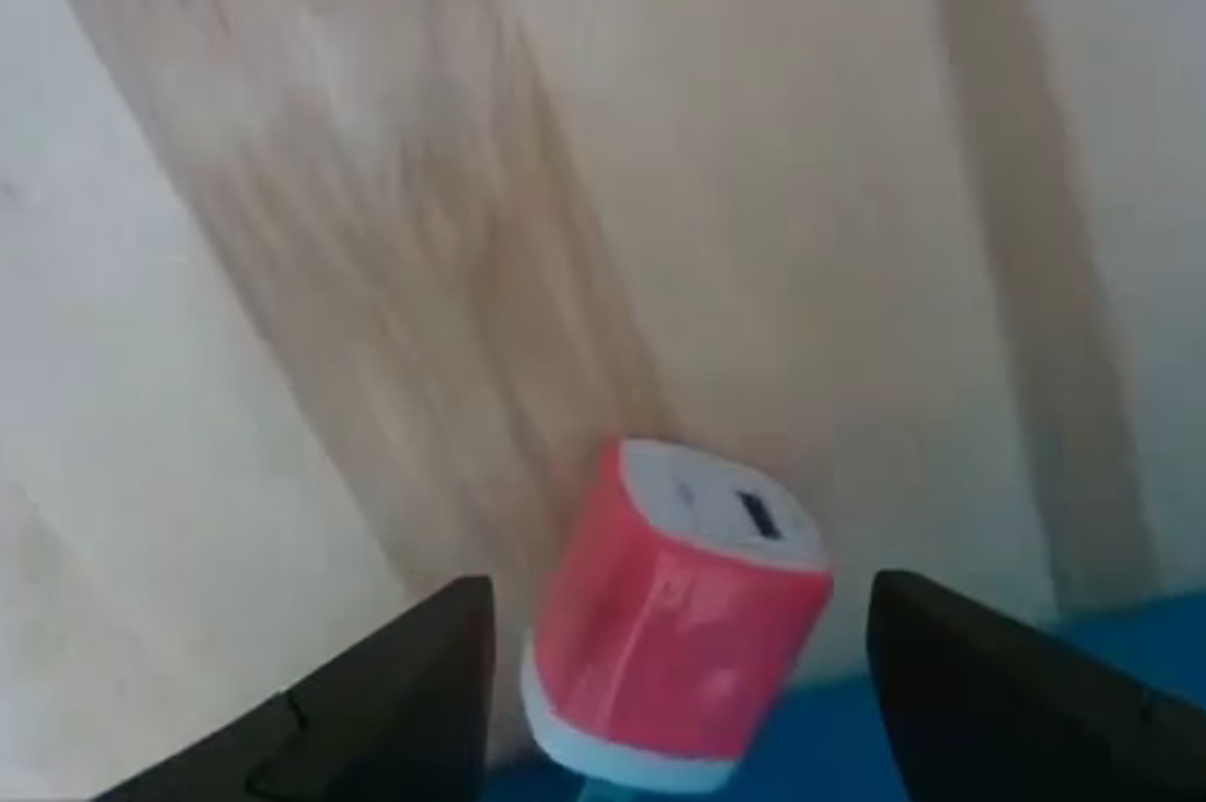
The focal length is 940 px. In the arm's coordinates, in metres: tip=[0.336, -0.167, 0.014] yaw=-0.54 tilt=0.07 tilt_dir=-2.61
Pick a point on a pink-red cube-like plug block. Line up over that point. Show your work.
Pink-red cube-like plug block: at (676, 618)
Where the gripper would land: (695, 617)
Error right in the picture ≈ -0.002 m
Error up in the picture ≈ 0.002 m
Picture right, in the arm's axes = (cos(yaw), sin(yaw)) = (cos(-0.54), sin(-0.54)) = (0.858, -0.514)
Picture up, in the arm's axes = (-sin(yaw), cos(yaw)) = (0.514, 0.858)
Move = error right × picture right + error up × picture up = -0.002 × (0.858, -0.514) + 0.002 × (0.514, 0.858) = (-0.001, 0.003) m
Goal = tip + move = (0.336, -0.167) + (-0.001, 0.003) = (0.335, -0.164) m
Length of the move = √((-0.001)² + 0.003²) = 0.003 m
Lined up before moving (within 0.02 m)? 0.003 < 0.02, so yes
